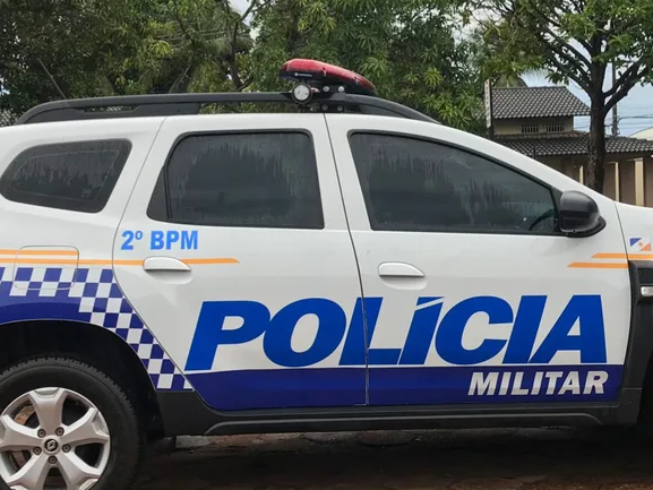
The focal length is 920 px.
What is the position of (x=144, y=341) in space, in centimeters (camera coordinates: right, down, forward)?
(-74, 39, 384)

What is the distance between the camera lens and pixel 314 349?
384cm

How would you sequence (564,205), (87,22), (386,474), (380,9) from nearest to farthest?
1. (564,205)
2. (386,474)
3. (87,22)
4. (380,9)

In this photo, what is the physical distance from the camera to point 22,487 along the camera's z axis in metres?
3.85

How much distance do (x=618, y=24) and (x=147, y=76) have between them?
10.6 m

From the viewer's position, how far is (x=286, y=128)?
159 inches

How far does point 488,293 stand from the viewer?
12.6 feet

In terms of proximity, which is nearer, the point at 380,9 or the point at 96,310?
the point at 96,310

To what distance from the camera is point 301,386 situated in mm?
3869

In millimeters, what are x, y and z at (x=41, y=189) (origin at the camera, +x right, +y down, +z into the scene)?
(-1203, -236, 3963)

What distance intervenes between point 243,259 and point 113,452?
37.3 inches

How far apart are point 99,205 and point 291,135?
2.84ft

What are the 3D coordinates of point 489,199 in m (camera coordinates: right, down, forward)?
(0.71, -0.20, 3.96)

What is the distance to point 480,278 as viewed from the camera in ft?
12.5

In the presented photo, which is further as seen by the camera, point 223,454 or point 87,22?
point 87,22

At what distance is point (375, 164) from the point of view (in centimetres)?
399

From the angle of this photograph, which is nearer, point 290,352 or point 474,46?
point 290,352

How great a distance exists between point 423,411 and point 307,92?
1.47 metres

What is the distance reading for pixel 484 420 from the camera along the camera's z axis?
392 cm

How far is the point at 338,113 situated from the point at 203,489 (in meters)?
1.90

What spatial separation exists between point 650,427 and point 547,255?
0.94 m

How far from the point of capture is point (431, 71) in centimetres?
1673

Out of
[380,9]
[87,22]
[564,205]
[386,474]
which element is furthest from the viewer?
[380,9]
